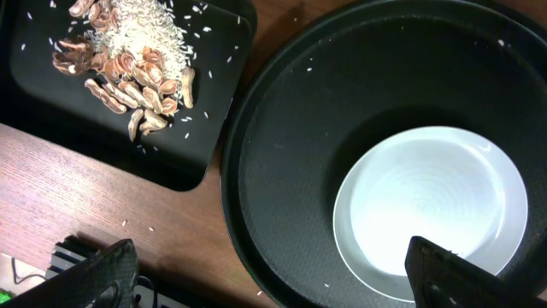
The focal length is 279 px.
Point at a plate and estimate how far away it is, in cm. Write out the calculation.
Pixel: (431, 213)
Edge pixels: (335, 241), (522, 178)
Span in pixels = sqrt((522 - 335)^2 + (241 - 178)^2) = 197 px
True span: about 19.4 cm
Distance = focal length * true span / span in pixels = 279 * 19.4 / 197 = 27.5 cm
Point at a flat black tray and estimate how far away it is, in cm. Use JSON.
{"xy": [213, 129], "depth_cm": 29.4}
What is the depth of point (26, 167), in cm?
31.4
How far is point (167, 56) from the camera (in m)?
0.279
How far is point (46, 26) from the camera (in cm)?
28.4
